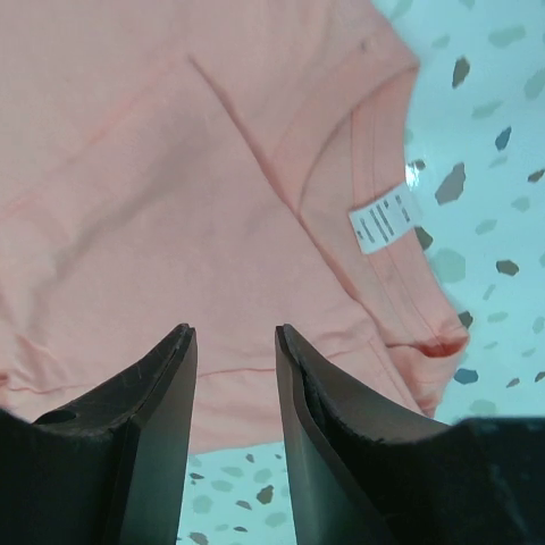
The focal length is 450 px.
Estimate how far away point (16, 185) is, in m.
0.242
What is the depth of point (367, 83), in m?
0.210
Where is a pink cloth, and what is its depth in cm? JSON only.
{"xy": [204, 139], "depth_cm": 22.8}
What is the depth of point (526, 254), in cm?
24.7
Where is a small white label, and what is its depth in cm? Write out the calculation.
Position in the image: (382, 221)
Endpoints: (356, 235), (415, 203)
Size in the image = sqrt((415 - 356)^2 + (235 - 203)^2) = 67 px
Physical size: about 3.5 cm
Distance = focal length * physical size / size in the image = 450 * 3.5 / 67 = 23.5 cm
